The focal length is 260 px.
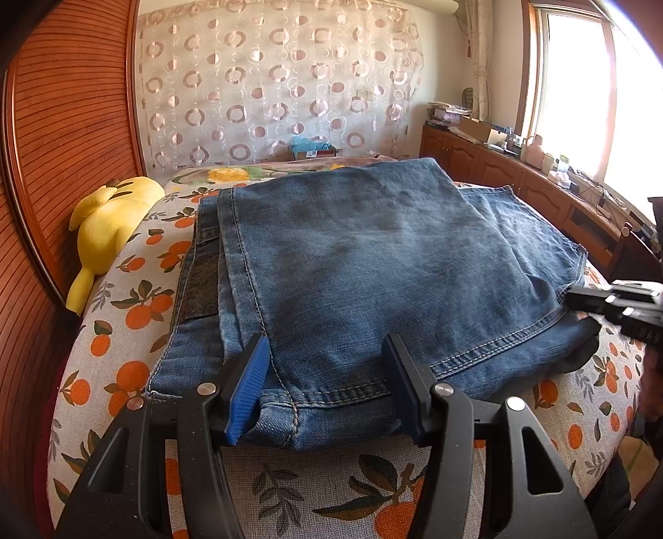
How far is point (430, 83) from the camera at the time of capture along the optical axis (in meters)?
1.620

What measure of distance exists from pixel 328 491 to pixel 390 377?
6.4 cm

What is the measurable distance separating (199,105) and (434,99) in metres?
1.967

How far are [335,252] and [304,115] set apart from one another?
6.506 ft

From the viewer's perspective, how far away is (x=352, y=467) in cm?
9.8

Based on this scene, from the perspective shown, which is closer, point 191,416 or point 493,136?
point 191,416

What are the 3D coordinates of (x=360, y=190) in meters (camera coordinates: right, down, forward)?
(0.030, -0.079, 0.216)

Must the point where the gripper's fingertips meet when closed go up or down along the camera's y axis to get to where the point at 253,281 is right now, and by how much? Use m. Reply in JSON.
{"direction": "up", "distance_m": 0.033}

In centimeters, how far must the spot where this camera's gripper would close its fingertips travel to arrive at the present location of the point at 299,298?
2.8

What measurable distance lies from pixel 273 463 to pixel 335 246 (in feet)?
0.448

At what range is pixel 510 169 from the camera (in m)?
1.181

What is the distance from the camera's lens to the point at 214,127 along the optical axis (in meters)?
1.548

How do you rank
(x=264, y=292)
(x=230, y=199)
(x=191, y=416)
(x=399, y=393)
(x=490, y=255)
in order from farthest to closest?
(x=230, y=199)
(x=490, y=255)
(x=264, y=292)
(x=399, y=393)
(x=191, y=416)

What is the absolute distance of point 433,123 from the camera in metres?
1.797

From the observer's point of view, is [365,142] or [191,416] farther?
[365,142]

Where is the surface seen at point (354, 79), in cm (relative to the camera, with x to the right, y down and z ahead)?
(22.6, -156.4, 154.4)

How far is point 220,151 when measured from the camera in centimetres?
168.4

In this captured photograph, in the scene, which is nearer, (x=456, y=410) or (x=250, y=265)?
(x=456, y=410)

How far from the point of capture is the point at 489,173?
1363 millimetres

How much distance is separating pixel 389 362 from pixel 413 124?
2378mm

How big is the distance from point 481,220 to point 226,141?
197.8 centimetres

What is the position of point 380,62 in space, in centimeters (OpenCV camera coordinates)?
(43.1, -172.5, 144.9)

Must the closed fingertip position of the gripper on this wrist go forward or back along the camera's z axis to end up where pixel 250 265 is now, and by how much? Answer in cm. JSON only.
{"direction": "forward", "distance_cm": 2.7}

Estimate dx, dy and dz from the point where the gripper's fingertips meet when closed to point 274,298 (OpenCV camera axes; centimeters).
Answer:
(-2.8, -2.4, 0.6)

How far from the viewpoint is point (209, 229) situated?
8.03 inches

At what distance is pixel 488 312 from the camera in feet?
0.429

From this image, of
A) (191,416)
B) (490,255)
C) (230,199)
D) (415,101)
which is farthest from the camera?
(415,101)
